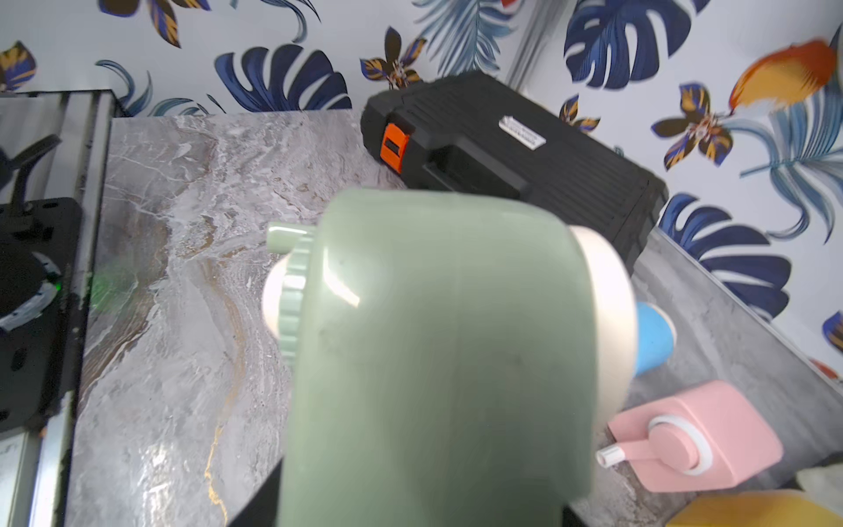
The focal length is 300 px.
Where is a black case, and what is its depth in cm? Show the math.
Position in the image: (569, 176)
Opposite edges: (368, 100), (658, 212)
Size in pixels = sqrt((658 - 368)^2 + (212 - 100)^2) = 311 px
Real size: about 39.6 cm
Distance from the camera = focal length * real size / size in pixels = 300 * 39.6 / 311 = 38.2 cm
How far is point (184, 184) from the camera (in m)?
0.32
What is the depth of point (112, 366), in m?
0.21
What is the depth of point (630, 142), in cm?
54.7
